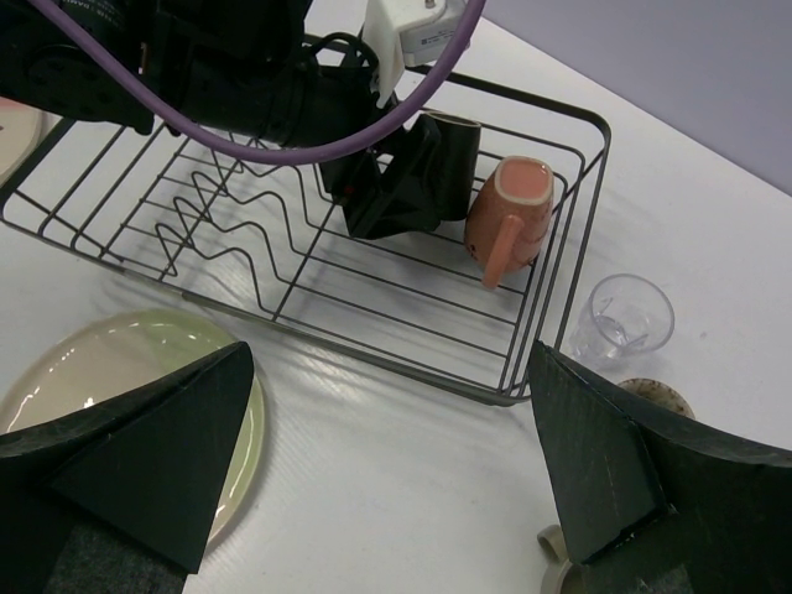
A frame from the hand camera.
Looking at the picture, what's the actual width of the pink mug at (510, 215)? [centimetres] ~6.1 centimetres
Find the depth of the pink mug at (510, 215). [centimetres] ~35.7 centimetres
Can you estimate how long the pink mug at (510, 215) is? [centimetres] ~10.2 centimetres
Along the viewing direction, how far away is the rack at (249, 240)? [centimetres] ~45.5 centimetres
